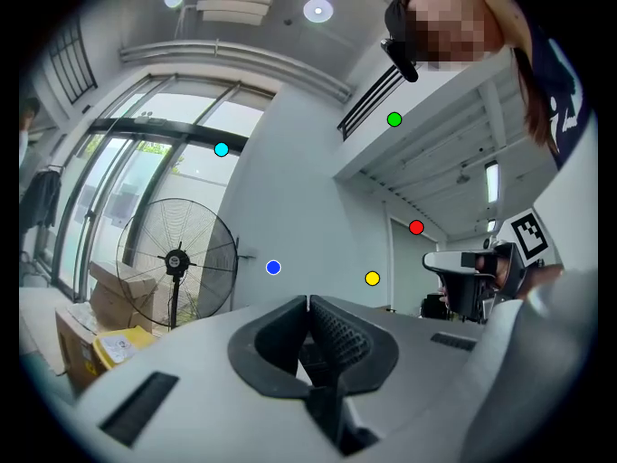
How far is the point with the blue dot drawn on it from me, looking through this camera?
1.27 meters
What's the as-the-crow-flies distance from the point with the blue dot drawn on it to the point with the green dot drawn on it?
1.93 meters
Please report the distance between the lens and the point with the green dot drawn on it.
1.03 meters
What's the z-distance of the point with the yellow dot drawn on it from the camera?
1.88 meters
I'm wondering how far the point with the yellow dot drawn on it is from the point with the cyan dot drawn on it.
2.99 meters
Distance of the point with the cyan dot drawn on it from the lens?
1.68 meters
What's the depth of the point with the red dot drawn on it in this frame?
3.18 meters
